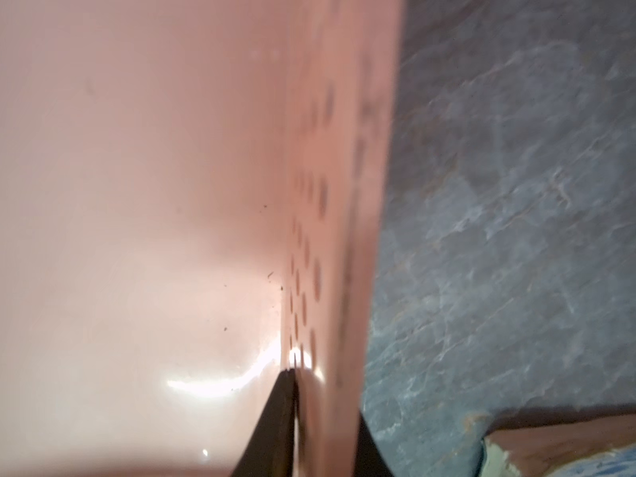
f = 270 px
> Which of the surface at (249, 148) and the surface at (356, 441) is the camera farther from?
surface at (249, 148)
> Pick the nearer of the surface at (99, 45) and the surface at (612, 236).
surface at (99, 45)
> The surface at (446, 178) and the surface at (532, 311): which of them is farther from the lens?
surface at (532, 311)
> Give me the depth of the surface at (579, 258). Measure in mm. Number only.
163
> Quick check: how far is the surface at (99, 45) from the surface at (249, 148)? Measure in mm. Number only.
61
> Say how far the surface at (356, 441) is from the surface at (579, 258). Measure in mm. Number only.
178
